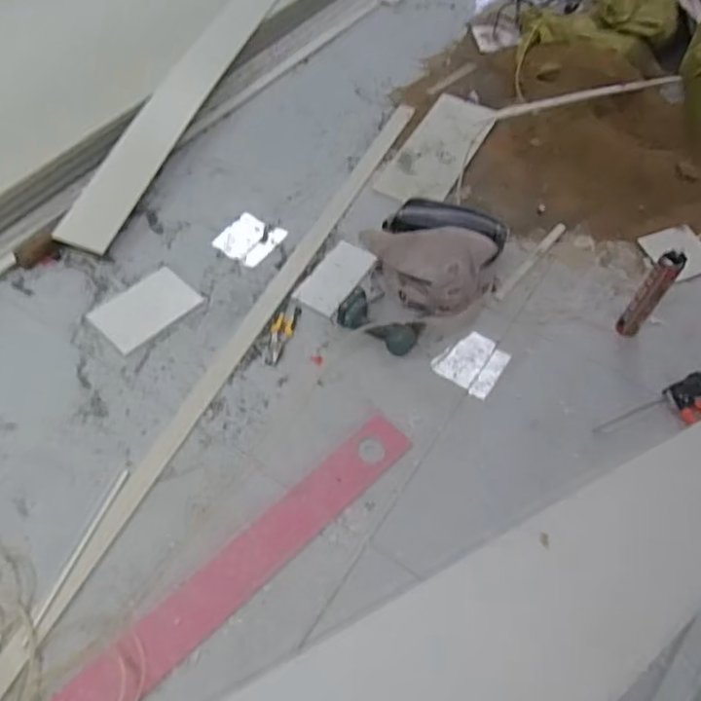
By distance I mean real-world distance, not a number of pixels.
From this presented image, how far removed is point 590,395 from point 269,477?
79.1 centimetres

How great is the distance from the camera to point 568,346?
1594mm

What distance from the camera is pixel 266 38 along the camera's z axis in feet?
6.415

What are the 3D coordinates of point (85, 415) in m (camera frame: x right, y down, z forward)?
(-0.625, 0.152, 1.477)

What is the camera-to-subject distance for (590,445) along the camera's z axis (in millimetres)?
1456

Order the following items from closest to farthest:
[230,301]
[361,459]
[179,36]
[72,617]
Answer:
[72,617]
[361,459]
[230,301]
[179,36]

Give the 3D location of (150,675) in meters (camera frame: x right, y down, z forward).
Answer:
(-0.381, 0.618, 1.194)

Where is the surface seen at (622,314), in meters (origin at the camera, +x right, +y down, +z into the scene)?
(0.686, -0.090, 1.580)

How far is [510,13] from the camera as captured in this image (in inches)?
79.66

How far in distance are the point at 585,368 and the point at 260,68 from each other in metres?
1.318

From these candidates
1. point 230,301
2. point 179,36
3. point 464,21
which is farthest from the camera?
point 464,21

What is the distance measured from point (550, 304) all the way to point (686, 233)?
399mm

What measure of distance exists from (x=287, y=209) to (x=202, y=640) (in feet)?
3.708

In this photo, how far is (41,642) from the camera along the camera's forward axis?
120.6cm

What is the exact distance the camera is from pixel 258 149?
6.175ft

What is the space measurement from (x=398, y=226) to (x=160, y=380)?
0.697m

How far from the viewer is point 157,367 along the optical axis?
5.098 feet

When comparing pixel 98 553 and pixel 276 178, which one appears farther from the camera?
pixel 276 178

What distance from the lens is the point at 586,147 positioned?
178.3 cm

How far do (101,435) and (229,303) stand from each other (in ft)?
1.500

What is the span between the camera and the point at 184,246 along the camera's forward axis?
171.5 centimetres

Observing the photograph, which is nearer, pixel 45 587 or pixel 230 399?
pixel 45 587

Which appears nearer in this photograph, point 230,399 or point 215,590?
point 215,590
